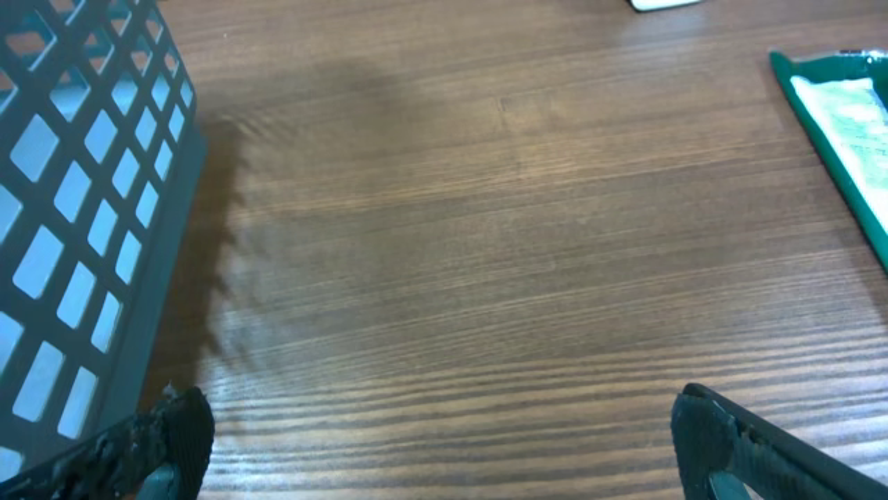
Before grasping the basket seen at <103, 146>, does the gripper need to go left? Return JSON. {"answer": true}
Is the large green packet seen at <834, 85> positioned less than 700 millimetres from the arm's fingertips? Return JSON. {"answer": true}
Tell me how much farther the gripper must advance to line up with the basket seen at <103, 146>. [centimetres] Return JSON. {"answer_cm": 14.0}
